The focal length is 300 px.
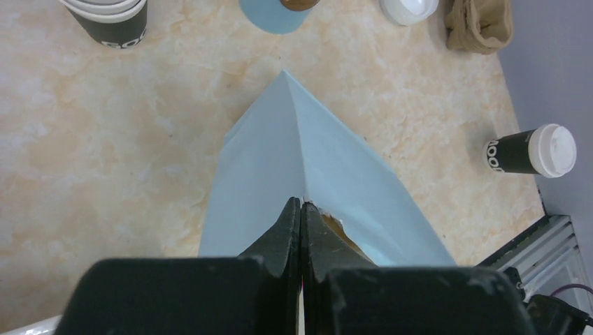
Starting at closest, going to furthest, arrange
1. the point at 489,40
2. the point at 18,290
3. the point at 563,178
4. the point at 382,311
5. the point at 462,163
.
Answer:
the point at 382,311 < the point at 18,290 < the point at 489,40 < the point at 462,163 < the point at 563,178

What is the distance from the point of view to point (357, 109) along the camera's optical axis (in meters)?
0.484

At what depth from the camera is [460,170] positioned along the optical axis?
0.563 metres

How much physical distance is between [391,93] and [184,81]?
1.076ft

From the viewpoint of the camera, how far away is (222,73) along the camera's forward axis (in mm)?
406

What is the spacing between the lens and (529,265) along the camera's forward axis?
61.9 cm

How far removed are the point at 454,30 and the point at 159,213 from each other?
56.7cm

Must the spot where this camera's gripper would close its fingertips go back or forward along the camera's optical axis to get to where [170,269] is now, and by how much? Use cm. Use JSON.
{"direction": "back", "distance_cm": 11.7}

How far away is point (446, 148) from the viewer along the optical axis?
1.810ft

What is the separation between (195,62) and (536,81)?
0.681 m

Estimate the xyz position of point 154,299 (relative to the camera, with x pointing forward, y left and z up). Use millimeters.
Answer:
(31, 15, -13)

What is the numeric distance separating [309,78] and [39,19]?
32.8 cm

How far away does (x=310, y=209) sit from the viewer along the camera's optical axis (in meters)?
0.127

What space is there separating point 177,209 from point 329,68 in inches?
11.84

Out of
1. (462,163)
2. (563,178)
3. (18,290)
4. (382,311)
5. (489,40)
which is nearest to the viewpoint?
(382,311)

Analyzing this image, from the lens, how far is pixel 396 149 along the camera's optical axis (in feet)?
1.669

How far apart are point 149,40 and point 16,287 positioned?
311 mm

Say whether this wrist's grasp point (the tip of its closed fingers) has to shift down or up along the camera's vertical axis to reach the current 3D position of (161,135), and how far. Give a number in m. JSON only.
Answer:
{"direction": "up", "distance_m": 0.059}

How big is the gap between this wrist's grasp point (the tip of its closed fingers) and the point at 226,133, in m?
0.281

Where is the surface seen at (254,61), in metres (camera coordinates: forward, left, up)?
(0.424, 0.065, 0.149)

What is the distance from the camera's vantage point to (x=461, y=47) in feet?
1.793

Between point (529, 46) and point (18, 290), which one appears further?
point (529, 46)

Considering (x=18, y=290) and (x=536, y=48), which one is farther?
(x=536, y=48)

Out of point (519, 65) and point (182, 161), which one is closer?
point (182, 161)

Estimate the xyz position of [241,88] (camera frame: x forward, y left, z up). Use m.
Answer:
(0.414, 0.082, 0.108)

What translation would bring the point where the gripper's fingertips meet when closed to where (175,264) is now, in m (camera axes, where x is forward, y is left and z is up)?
(-0.116, 0.014, 0.009)

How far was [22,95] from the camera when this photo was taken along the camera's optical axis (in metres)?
0.323
